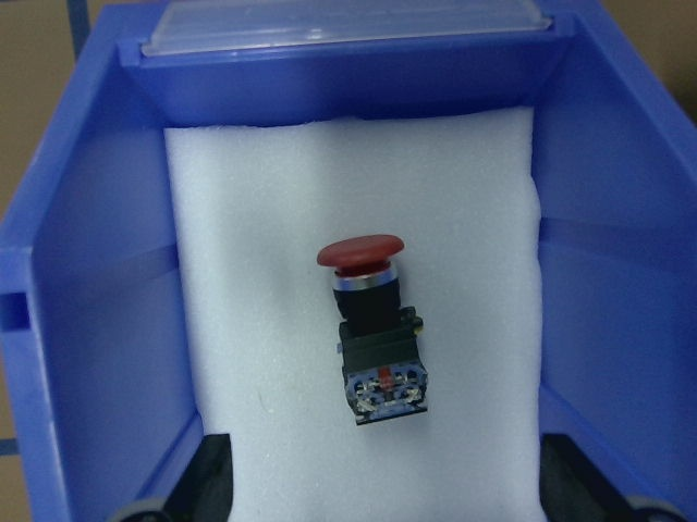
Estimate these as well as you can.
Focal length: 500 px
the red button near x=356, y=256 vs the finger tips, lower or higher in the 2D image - Higher
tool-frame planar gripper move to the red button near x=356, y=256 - Left by 1.1 cm and up by 5.4 cm
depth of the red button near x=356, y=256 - 21.0 cm
